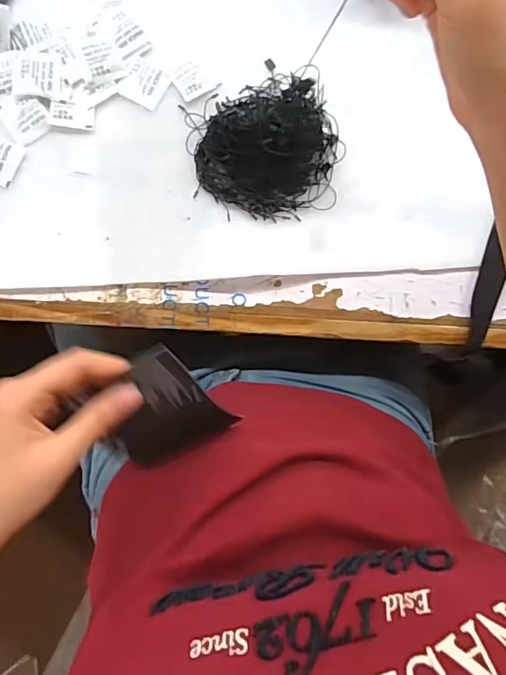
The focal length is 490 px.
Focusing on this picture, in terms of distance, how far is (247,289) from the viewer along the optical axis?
449 mm

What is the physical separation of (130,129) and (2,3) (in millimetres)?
159

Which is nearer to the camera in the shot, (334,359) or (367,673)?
(367,673)

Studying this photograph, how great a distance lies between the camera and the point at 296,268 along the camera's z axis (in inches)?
17.57

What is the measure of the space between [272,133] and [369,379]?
0.841ft

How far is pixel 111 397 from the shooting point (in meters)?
0.323

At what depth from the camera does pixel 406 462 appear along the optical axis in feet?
1.198

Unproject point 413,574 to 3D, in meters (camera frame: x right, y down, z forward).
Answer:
(0.078, 0.113, 0.258)

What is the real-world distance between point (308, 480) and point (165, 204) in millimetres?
259

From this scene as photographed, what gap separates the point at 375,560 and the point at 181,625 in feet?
0.329

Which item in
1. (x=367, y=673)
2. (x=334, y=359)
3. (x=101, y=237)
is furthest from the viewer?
(x=334, y=359)

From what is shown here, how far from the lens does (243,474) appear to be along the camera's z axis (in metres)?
0.352

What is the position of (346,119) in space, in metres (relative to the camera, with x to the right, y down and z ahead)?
(0.085, -0.200, 0.427)

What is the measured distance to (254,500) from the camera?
1.119 feet

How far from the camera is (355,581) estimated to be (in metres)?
0.256

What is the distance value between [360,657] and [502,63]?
25.3 centimetres

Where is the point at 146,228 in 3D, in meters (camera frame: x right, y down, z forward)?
(-0.096, -0.100, 0.438)

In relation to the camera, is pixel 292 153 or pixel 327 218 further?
pixel 327 218

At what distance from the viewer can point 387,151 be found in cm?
43.4

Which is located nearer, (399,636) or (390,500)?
(399,636)

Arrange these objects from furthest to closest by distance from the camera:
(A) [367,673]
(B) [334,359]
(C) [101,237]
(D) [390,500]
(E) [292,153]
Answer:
(B) [334,359] > (C) [101,237] > (E) [292,153] > (D) [390,500] > (A) [367,673]

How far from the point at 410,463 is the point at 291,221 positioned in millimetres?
219

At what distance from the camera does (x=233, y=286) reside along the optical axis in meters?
0.449
